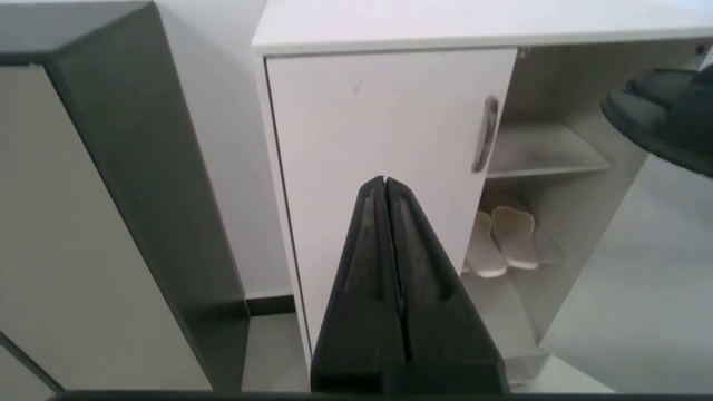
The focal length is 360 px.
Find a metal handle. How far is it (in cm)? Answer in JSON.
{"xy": [484, 149], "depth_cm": 41.6}
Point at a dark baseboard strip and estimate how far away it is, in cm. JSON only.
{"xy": [273, 305], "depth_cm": 95.7}
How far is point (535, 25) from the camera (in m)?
0.375
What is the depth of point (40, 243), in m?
0.425
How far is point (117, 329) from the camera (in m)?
0.535
